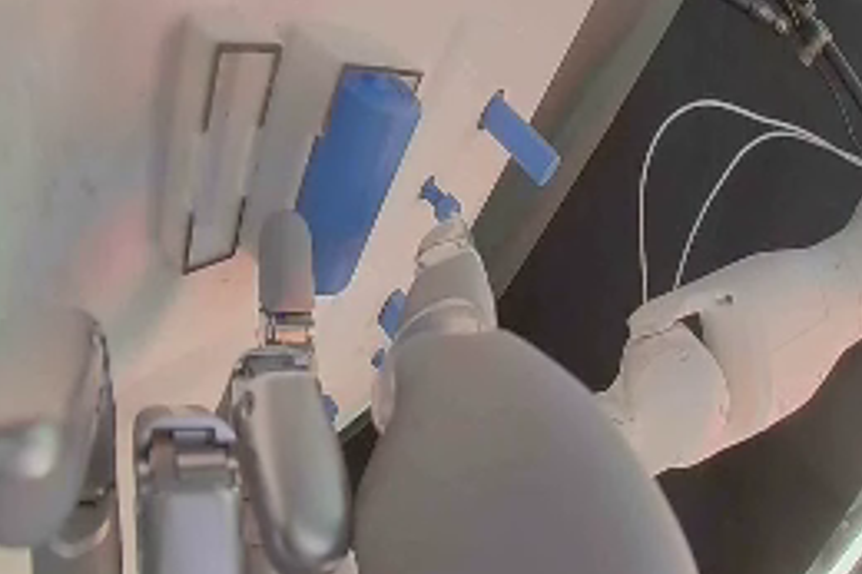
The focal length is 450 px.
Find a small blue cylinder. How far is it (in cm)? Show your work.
Pixel: (502, 124)
Opposite edges: (485, 107), (551, 173)
Size in pixels = sqrt((551 - 485)^2 + (173 - 107)^2) = 93 px
True size: about 4.4 cm
Depth = focal length * true size / size in pixels = 450 * 4.4 / 93 = 21.3 cm
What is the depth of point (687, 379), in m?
0.273
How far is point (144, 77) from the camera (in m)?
0.087
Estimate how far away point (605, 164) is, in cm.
63.1
